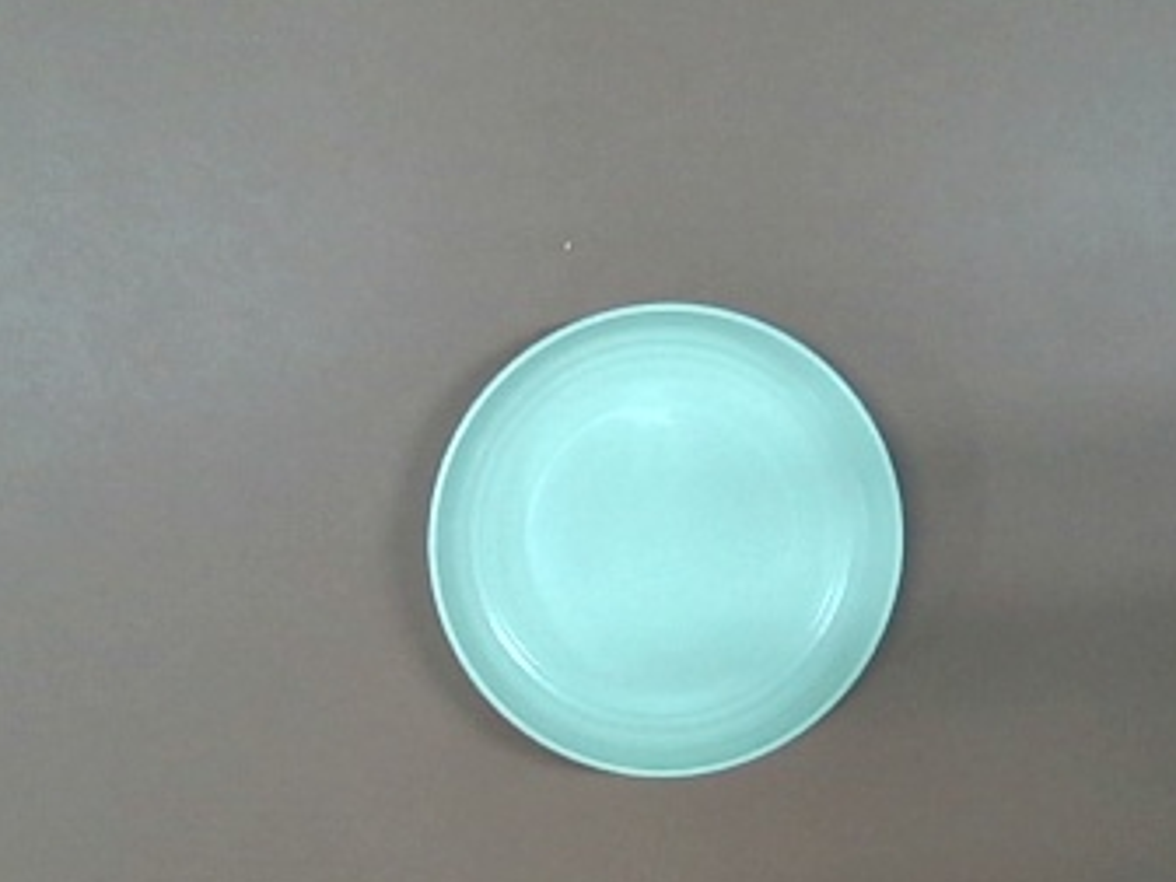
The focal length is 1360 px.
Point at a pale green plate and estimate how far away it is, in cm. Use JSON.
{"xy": [666, 516], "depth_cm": 53.1}
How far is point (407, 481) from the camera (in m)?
0.532
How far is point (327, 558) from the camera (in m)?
0.535
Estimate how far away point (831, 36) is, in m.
0.503
